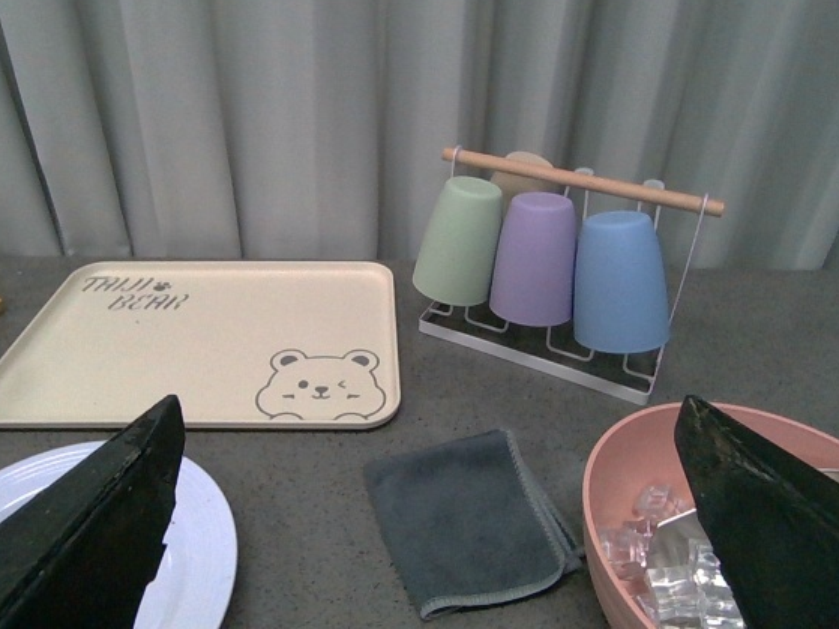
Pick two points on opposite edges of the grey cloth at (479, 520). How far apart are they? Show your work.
Actual size ≈ 12.2 cm
Opposite edges: (386, 544), (550, 503)
Size in pixels = √((550 − 386)² + (544 − 503)²) = 169 px
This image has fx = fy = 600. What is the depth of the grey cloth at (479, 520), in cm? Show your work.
Distance = focal length × actual size / size in pixels = 600 × 12.2 / 169 = 43.3 cm
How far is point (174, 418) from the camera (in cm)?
9.6
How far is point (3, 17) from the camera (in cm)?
61.0
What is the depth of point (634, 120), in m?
0.686
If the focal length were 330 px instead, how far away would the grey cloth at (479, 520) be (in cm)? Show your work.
Distance = focal length × actual size / size in pixels = 330 × 12.2 / 169 = 23.8 cm
